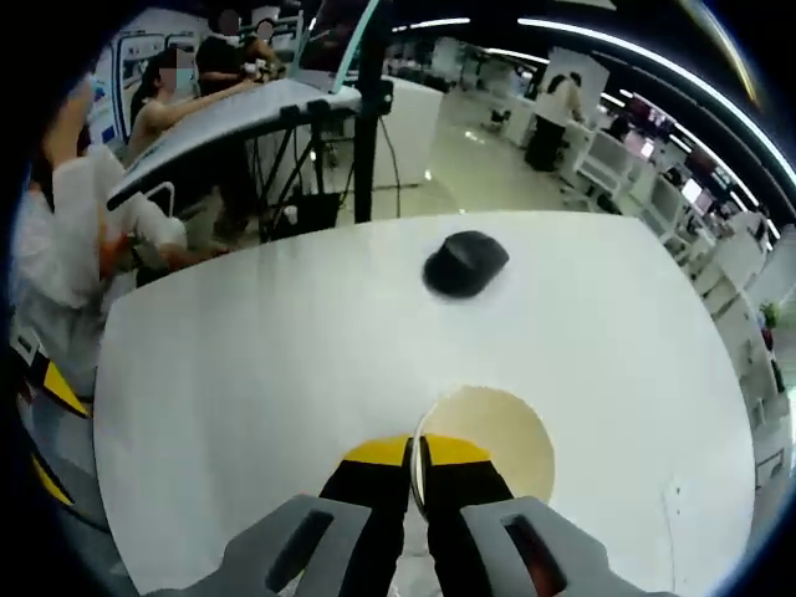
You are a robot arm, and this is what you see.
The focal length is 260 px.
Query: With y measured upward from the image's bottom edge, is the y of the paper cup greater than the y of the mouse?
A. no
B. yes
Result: A
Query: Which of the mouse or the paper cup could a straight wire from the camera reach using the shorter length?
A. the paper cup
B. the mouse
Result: A
